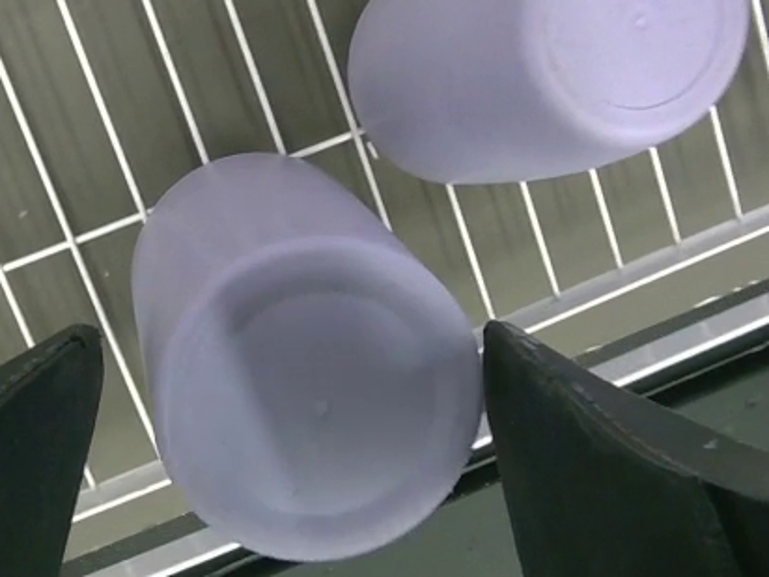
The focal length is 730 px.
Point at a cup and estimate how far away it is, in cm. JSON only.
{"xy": [314, 368], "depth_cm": 12.8}
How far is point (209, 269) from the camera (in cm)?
13.1
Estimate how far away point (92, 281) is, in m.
0.29
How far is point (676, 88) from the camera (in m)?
0.15
